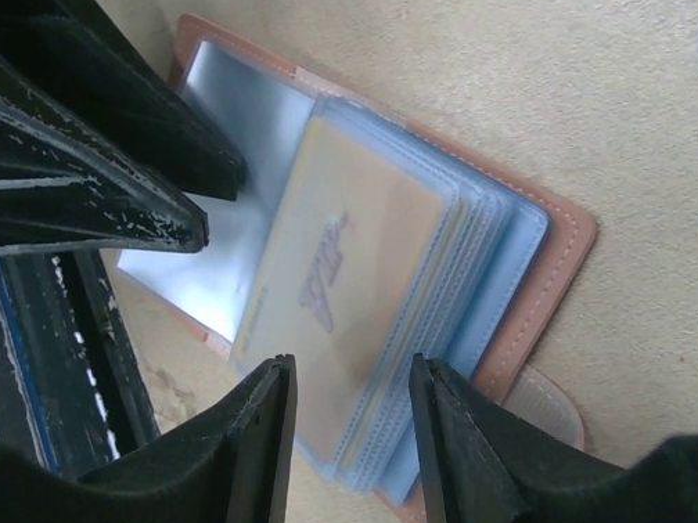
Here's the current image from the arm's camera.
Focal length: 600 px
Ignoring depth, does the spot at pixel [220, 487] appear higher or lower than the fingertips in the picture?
lower
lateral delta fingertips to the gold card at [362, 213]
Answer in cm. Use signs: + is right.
0.3
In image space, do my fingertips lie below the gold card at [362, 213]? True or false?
true
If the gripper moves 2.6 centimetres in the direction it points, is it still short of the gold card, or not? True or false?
true
